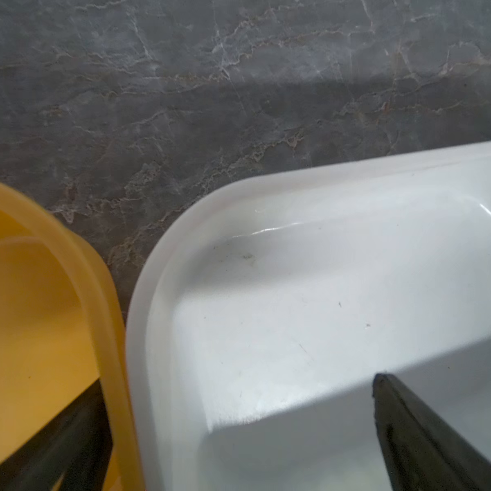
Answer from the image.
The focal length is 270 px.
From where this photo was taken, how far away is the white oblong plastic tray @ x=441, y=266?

180mm

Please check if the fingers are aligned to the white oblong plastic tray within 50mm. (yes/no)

no

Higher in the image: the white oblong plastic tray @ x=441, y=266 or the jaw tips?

the white oblong plastic tray @ x=441, y=266

